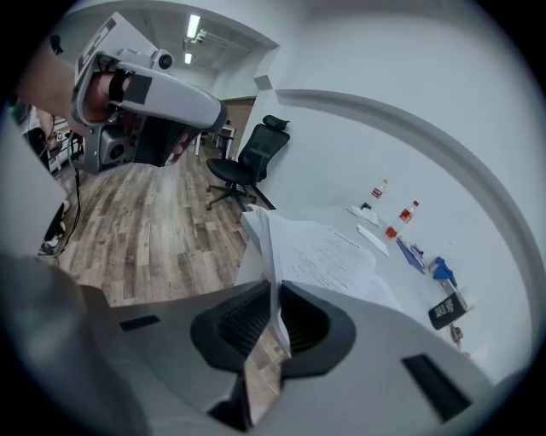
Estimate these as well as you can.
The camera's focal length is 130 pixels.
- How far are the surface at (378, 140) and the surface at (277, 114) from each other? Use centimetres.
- around 134.5 cm
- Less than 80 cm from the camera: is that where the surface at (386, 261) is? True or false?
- true
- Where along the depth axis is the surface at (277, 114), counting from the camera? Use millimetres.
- around 1480 mm
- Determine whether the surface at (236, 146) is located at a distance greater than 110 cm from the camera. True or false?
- true
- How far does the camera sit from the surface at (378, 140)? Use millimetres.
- around 734 mm
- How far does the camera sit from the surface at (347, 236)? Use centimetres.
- around 36.6 cm
